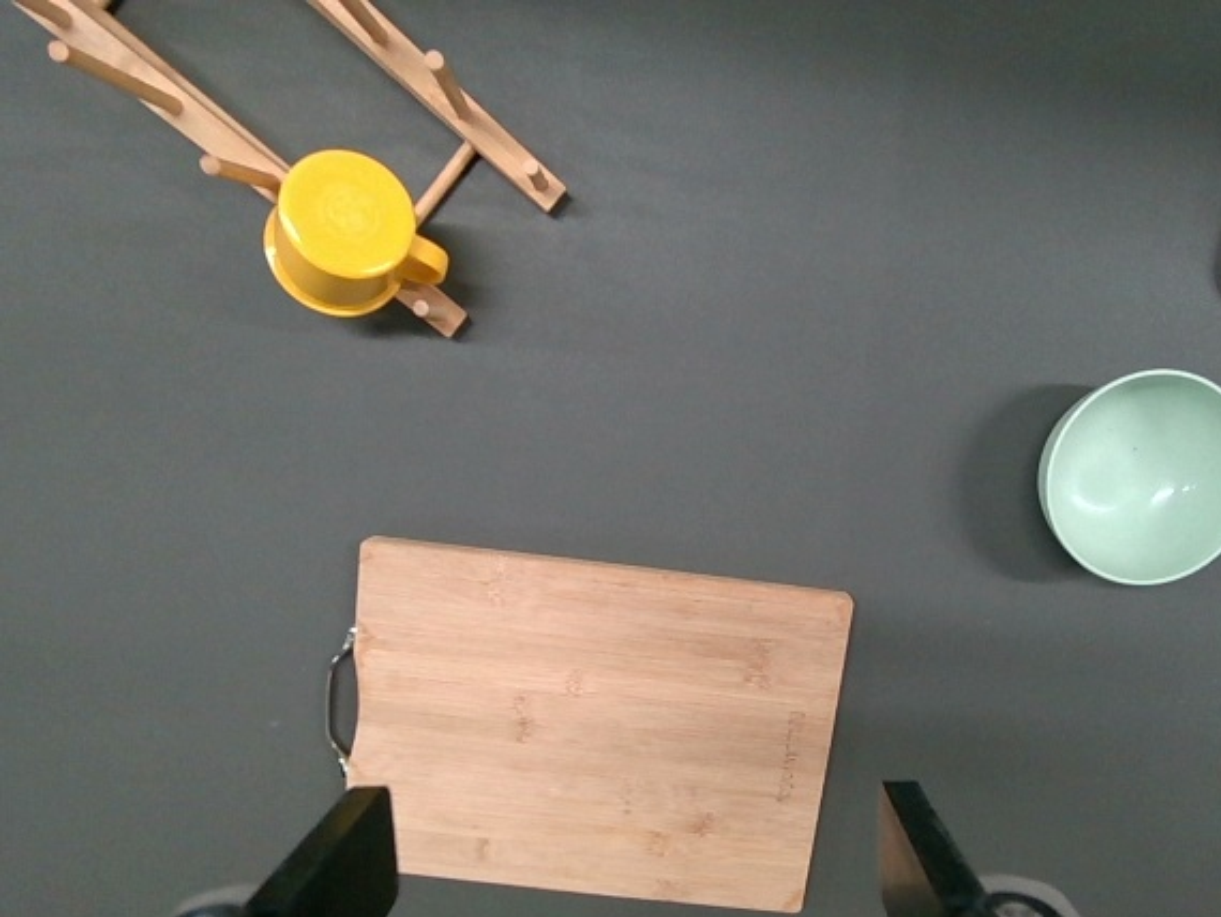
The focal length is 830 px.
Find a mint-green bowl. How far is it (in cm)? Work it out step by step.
Position in the image: (1149, 476)
Opposite edges: (1105, 387), (1197, 571)
Span in pixels = sqrt((1197 - 1105)^2 + (571 - 387)^2) = 206 px
True span: about 13.2 cm
Distance from the camera = focal length * true span / span in pixels = 830 * 13.2 / 206 = 53.2 cm
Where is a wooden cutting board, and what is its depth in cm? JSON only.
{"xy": [592, 716], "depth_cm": 57.2}
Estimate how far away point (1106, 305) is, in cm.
55.0
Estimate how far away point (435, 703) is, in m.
0.572
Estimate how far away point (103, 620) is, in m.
0.567
